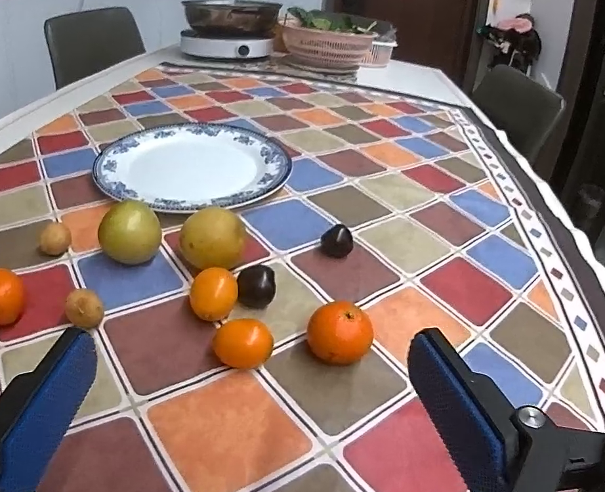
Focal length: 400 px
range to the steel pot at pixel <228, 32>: 34.1 inches
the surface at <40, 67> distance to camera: 42.5 inches
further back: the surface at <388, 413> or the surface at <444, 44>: The surface at <444, 44>
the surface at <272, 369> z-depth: 9.4 inches
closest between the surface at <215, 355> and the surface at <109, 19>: The surface at <215, 355>
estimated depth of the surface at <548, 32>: 65.0 inches
